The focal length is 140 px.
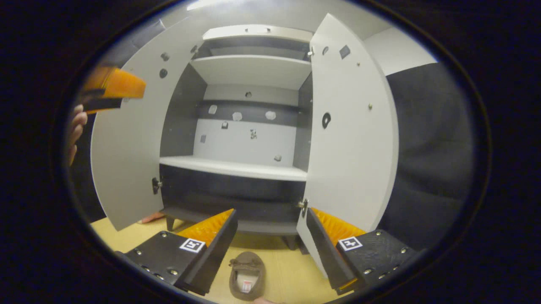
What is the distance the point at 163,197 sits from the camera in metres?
0.346

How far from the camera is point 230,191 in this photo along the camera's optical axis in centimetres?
60.1

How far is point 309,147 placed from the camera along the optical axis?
1.422 feet

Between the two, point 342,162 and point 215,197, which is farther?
point 215,197

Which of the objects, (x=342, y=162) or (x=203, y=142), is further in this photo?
(x=203, y=142)

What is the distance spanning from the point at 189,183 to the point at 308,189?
0.539 metres

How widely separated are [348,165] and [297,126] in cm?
45.7

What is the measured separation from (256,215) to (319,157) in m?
0.322

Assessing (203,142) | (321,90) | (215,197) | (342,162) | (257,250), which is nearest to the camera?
(342,162)

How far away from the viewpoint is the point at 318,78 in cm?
31.5

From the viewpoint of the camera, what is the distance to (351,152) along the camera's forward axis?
0.621 feet

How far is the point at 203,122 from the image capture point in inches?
23.53

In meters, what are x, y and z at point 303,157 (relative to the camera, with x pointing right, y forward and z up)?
(0.117, 0.487, -0.009)

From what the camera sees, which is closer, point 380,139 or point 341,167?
point 380,139

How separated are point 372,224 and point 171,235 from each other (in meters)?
0.210

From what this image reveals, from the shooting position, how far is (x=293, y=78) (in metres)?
0.513

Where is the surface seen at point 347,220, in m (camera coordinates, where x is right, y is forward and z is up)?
(0.121, 0.168, -0.118)

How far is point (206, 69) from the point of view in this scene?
0.433 meters

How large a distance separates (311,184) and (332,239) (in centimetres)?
26.8

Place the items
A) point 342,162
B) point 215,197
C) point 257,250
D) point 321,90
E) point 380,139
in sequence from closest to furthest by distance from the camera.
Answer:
point 380,139, point 342,162, point 321,90, point 257,250, point 215,197

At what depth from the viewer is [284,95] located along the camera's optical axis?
62.3 cm

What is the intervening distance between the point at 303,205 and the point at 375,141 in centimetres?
28.9

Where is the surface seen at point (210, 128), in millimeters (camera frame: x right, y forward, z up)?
(-298, 606, 148)
